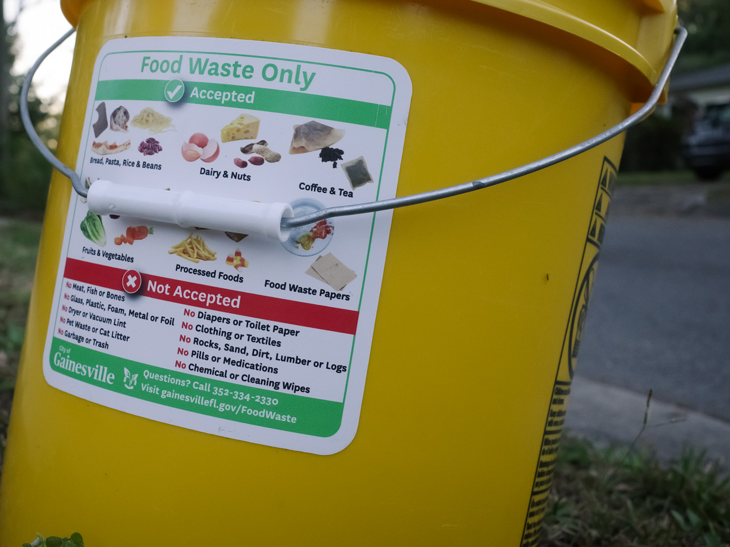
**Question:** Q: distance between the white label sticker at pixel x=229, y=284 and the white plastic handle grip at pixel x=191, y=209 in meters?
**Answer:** It comes to 0.039 m.

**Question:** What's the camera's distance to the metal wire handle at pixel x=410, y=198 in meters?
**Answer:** The camera is 0.439 m from the metal wire handle at pixel x=410, y=198.

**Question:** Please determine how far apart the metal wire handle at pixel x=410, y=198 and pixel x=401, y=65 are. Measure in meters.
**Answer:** They're about 0.063 m apart.

